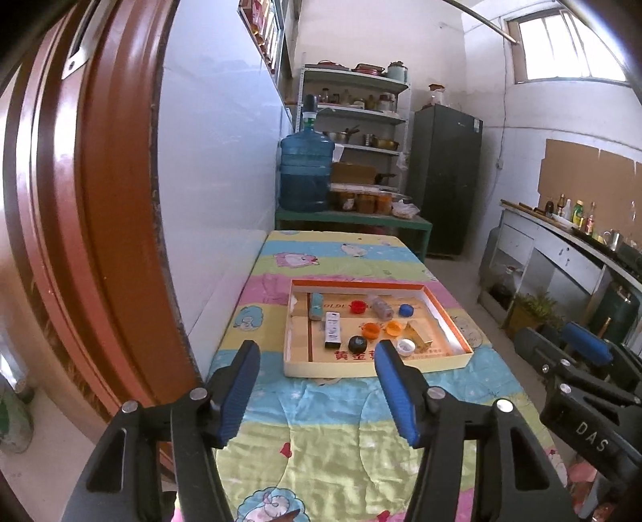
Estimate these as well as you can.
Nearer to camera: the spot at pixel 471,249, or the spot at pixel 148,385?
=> The spot at pixel 148,385.
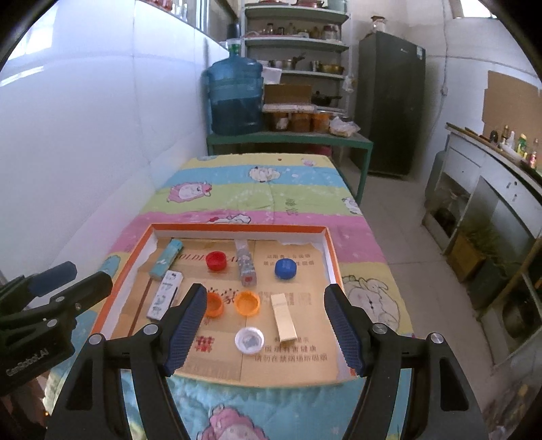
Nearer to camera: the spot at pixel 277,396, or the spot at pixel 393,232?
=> The spot at pixel 277,396.
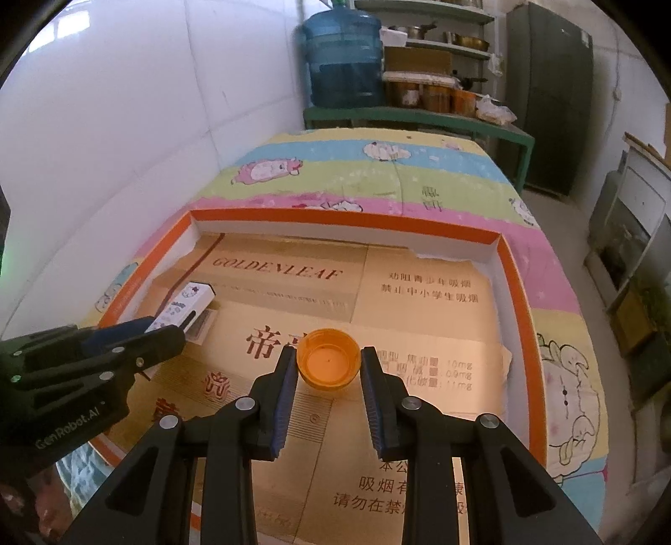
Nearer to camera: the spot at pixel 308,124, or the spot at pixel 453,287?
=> The spot at pixel 453,287.
